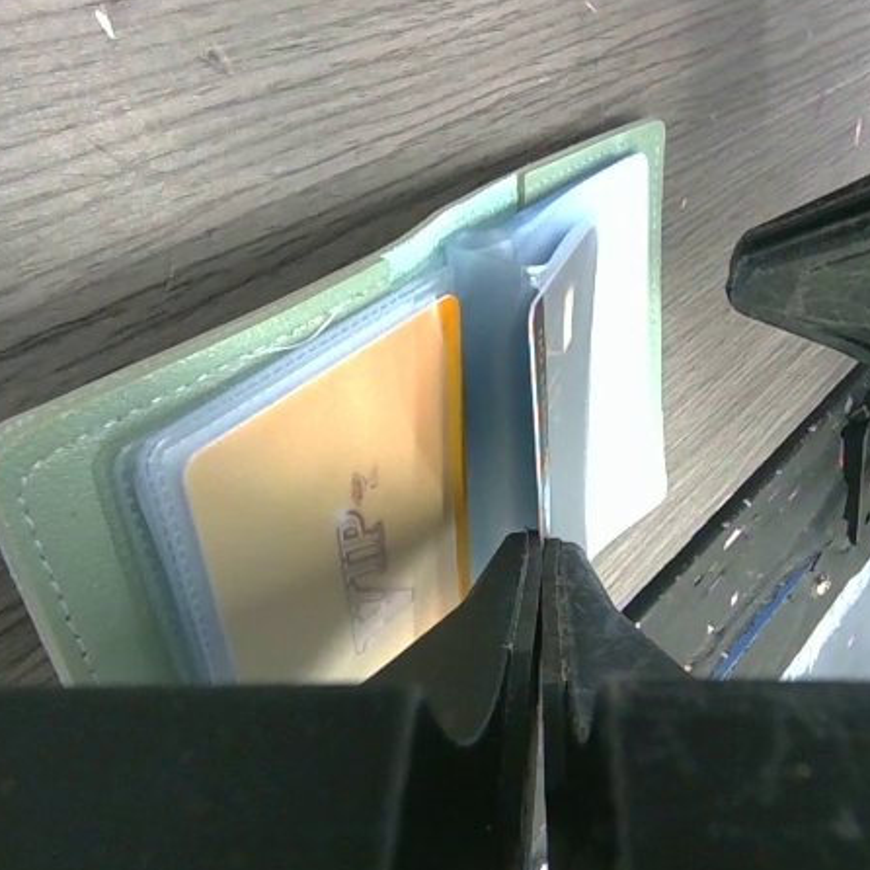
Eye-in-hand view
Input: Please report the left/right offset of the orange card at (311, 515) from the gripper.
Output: Left by 28 millimetres
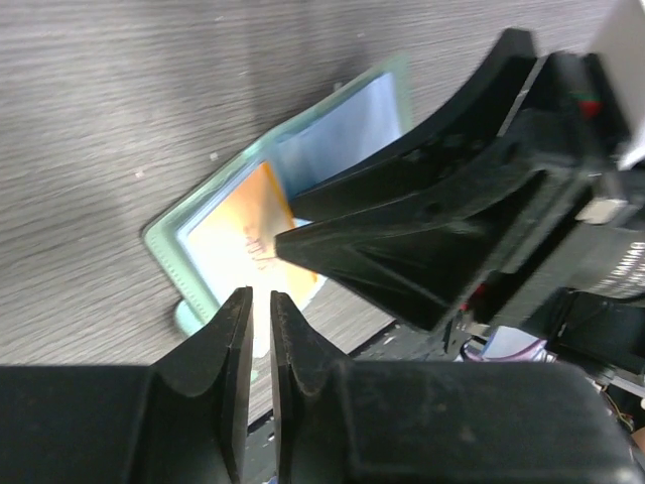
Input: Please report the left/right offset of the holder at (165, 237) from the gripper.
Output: Left by 40 millimetres
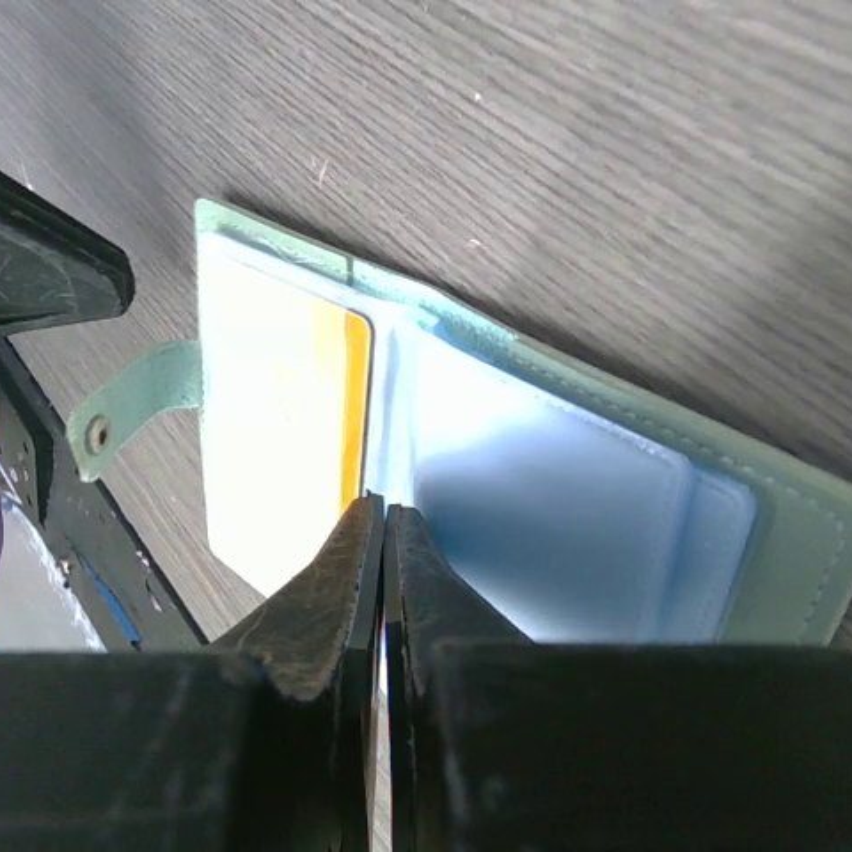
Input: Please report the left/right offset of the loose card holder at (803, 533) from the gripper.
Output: Right by 58 millimetres
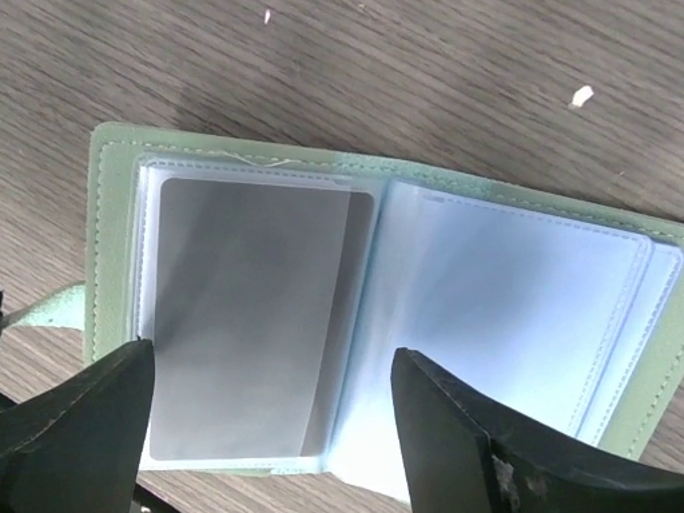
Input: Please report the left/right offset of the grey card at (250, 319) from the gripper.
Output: Left by 4 millimetres
